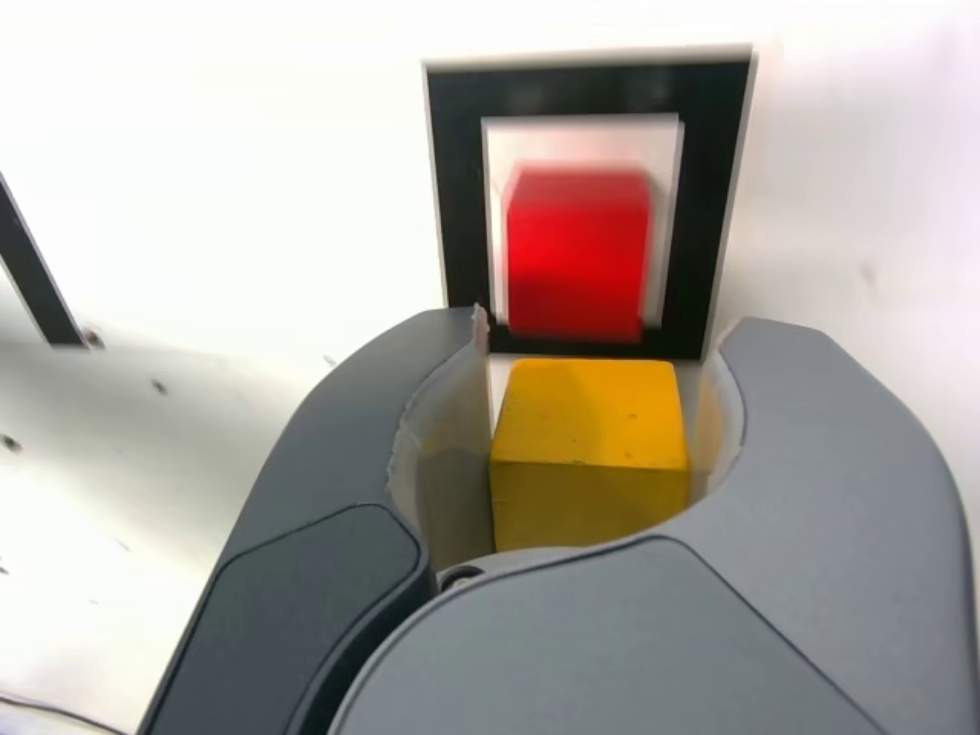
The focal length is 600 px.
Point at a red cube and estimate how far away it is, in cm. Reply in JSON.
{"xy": [579, 222], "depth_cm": 16.4}
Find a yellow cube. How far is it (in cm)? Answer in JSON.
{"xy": [590, 450], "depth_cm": 12.0}
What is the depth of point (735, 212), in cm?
19.3
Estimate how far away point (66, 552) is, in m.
0.362
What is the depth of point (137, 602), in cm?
38.1
